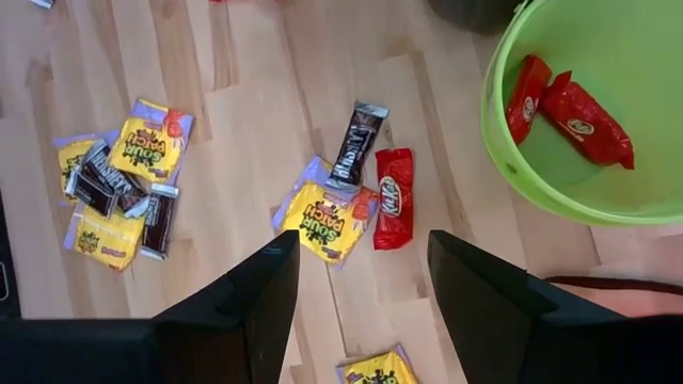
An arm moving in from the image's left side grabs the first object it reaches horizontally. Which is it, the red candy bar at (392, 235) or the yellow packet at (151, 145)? The yellow packet
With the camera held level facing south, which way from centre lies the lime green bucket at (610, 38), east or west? West
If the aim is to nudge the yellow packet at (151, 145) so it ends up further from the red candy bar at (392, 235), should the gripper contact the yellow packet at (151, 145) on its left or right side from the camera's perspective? Right
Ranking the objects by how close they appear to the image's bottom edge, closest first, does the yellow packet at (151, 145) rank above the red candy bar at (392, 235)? No
